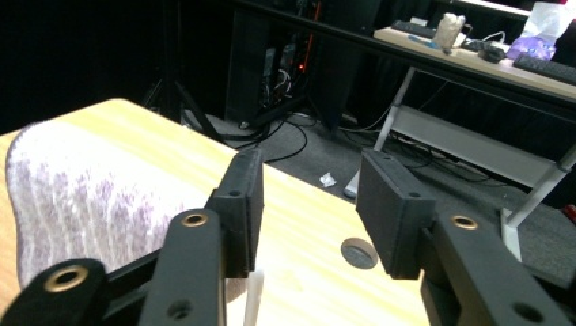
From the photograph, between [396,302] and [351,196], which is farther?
[351,196]

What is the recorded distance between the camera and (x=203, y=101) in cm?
158.4

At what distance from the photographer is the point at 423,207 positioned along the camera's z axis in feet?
0.24

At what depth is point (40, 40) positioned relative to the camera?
1.03 metres

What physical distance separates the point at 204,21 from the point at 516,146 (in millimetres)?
1783

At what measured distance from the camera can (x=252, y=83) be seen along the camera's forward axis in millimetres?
1580

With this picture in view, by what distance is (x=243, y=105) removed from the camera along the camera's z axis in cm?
166.2

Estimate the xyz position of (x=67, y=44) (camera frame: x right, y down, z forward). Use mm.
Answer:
(-837, -451, 1113)

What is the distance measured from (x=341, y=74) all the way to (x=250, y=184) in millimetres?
1569

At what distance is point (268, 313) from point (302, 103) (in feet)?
6.18

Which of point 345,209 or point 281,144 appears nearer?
point 345,209

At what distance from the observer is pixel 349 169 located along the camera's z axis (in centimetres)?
163.1

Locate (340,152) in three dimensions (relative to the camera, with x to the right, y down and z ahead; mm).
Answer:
(313, -59, 1754)

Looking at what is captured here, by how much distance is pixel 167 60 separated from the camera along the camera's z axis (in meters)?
1.40

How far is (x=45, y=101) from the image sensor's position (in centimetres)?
111.8

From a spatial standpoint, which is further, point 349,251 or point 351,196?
point 351,196

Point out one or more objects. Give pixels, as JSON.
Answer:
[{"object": "cloth", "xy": [87, 184]}]

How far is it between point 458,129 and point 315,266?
53.76 inches
